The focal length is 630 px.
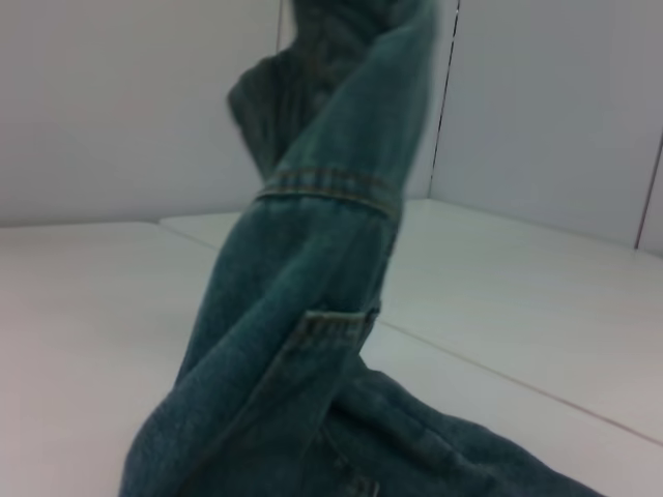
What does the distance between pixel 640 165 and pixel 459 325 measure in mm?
517

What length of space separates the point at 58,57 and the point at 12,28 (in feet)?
0.167

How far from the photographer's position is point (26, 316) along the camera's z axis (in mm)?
456

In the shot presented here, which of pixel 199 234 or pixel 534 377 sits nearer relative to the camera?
pixel 534 377

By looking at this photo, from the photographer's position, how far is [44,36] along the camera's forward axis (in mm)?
657

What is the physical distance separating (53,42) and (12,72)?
52 millimetres

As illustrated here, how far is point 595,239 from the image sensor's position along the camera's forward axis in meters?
0.945

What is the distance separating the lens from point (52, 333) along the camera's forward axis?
431 millimetres

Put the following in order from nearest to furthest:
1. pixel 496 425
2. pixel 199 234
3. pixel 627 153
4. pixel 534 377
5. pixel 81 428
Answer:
pixel 81 428
pixel 496 425
pixel 534 377
pixel 199 234
pixel 627 153

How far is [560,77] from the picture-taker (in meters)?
0.955

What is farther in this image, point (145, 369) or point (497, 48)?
point (497, 48)

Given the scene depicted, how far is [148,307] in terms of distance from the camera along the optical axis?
0.499 meters

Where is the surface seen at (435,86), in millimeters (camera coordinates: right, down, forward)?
(169, -284, 1093)

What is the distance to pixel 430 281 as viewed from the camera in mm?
654

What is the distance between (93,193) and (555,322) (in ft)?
1.728

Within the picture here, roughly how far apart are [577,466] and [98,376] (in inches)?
10.95

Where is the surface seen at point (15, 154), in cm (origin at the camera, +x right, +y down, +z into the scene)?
(-34.3, -10.1, 67.2)

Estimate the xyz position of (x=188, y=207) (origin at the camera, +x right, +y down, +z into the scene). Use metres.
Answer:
(-0.197, -0.056, 0.824)

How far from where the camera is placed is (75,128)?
70.4 centimetres

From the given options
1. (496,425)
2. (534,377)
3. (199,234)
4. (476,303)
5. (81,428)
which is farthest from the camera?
(199,234)

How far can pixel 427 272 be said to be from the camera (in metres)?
0.679

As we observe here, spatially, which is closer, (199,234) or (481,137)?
(199,234)

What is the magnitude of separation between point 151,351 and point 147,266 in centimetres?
19.6
